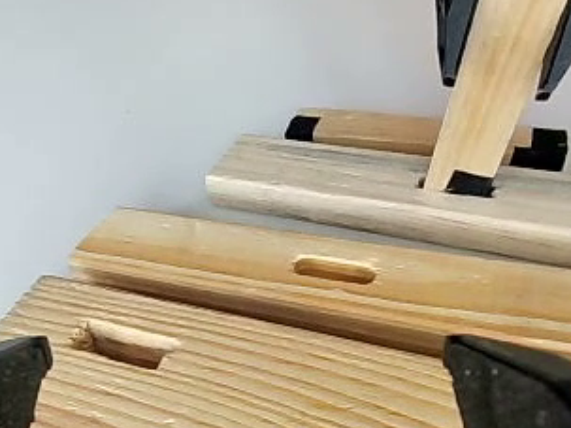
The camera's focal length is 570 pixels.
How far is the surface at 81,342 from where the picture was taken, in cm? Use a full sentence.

The estimated depth of the surface at 81,342 from the camera is 19.0 cm.

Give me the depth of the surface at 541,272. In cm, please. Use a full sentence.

Measured from the camera, the surface at 541,272 is 20.7 cm away.

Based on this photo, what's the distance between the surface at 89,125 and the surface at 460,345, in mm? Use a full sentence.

A straight line from the surface at 89,125 to the surface at 460,345 would be 302 mm long.

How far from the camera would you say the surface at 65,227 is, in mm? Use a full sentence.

From the viewpoint of this photo, the surface at 65,227 is 275 mm away.

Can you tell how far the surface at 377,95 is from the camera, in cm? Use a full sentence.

The surface at 377,95 sits 35.3 cm from the camera.

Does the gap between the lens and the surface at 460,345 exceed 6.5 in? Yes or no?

no

